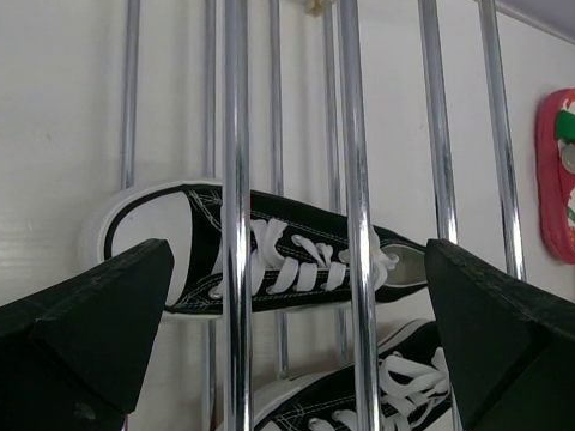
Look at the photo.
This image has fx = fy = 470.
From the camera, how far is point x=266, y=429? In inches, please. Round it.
Somewhere near 12 in.

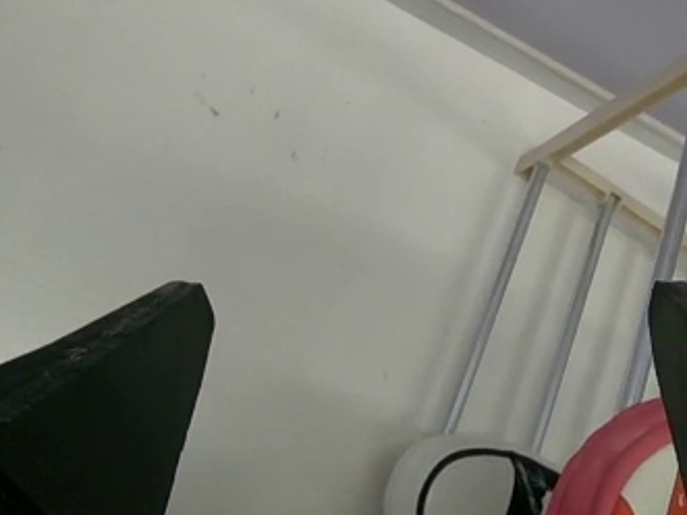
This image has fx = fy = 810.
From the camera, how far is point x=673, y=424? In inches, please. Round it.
Somewhere near 5 in.

